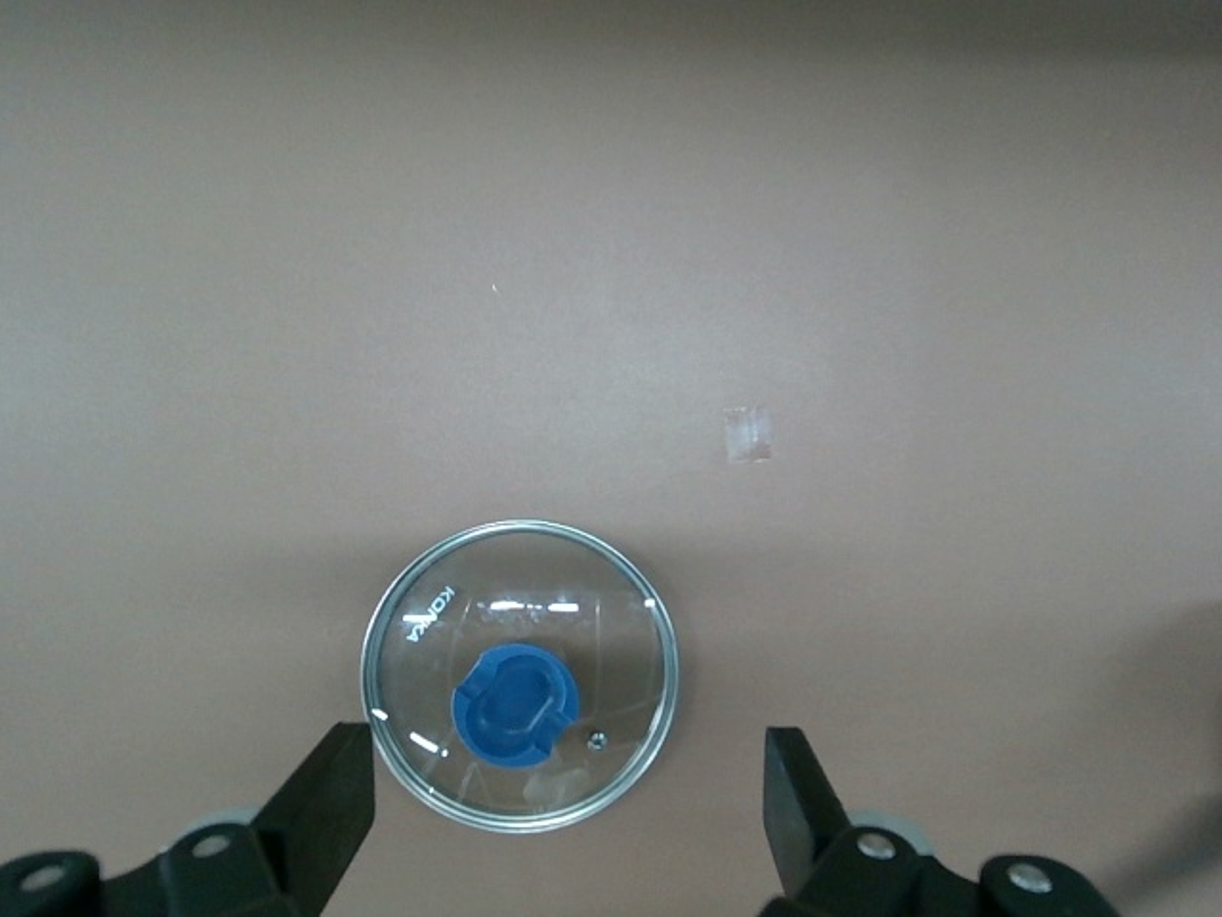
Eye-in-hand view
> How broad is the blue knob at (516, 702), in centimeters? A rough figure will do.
~5 cm
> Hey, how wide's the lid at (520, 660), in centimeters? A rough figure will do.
~17 cm
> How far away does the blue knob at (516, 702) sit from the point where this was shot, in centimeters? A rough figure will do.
~36 cm
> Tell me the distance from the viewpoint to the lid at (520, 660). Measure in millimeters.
~357 mm
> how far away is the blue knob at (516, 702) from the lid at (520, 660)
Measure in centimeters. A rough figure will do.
~2 cm
